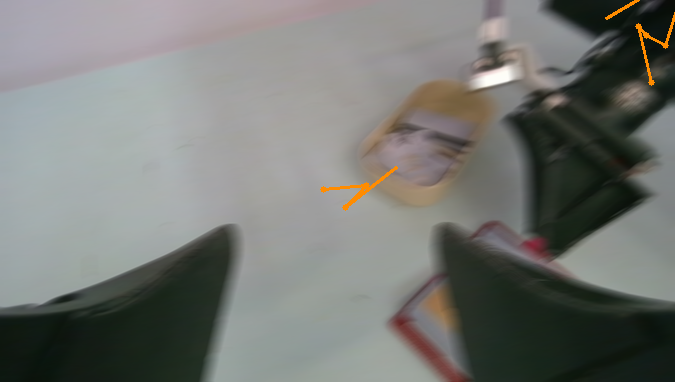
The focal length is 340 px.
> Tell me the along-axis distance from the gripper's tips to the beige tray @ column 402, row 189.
15.1 cm.
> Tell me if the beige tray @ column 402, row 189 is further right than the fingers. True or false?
True.
